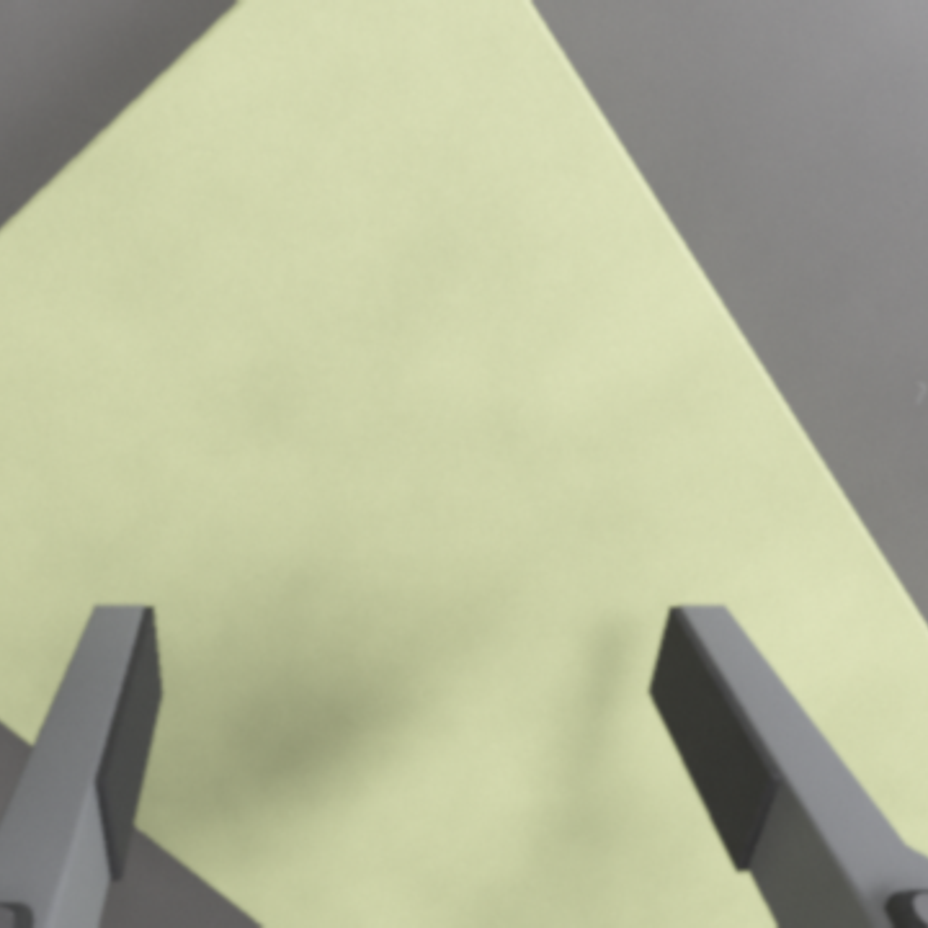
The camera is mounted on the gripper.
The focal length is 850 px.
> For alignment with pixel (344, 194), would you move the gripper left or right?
Left.
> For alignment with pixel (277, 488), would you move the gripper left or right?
Left.
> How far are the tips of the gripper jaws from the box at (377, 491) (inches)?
1.2 inches.
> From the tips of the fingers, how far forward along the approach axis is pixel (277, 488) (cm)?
2.6 centimeters.
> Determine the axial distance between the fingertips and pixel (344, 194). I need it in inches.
1.2 inches.
